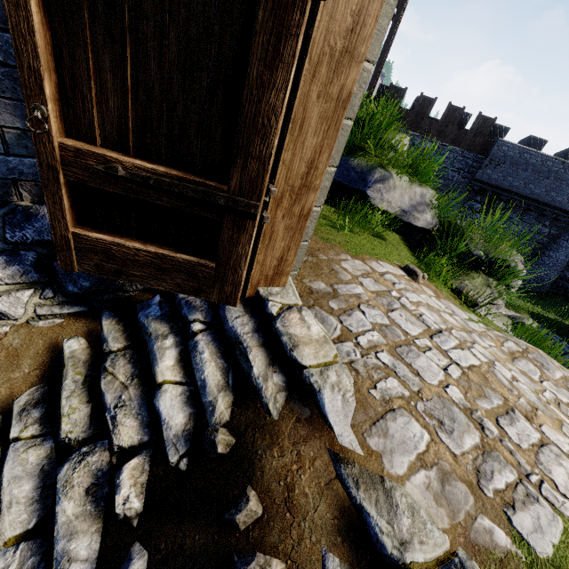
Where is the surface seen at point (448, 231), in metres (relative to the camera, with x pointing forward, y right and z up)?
(6.06, 3.50, 1.13)

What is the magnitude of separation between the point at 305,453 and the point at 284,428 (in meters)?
0.20

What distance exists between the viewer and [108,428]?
2.04m

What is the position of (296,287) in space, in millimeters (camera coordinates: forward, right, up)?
(2969, 125, -32)

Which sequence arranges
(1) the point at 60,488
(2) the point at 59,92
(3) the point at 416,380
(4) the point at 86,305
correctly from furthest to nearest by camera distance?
(4) the point at 86,305 > (3) the point at 416,380 > (1) the point at 60,488 > (2) the point at 59,92

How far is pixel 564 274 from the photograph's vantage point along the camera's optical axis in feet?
68.3

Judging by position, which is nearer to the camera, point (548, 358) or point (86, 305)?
point (86, 305)

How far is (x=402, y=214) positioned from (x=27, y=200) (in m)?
5.48

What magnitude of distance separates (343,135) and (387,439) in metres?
2.22

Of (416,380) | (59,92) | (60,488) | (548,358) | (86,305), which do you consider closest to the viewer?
(59,92)

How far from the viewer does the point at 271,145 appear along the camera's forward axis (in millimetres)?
1598

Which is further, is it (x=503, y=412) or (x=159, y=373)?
(x=503, y=412)

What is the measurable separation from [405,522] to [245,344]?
1426mm

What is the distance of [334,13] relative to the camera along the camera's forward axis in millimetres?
1513

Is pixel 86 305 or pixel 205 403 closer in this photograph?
pixel 205 403

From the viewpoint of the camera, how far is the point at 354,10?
1.54m

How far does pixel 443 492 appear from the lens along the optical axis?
65.9 inches

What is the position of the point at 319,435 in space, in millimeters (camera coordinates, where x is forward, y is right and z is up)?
(1770, 218, -937)

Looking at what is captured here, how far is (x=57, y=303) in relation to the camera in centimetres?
240

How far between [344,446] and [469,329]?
9.25 feet

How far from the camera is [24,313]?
2311 millimetres

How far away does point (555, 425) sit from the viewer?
7.90ft

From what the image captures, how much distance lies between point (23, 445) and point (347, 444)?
2.15 meters
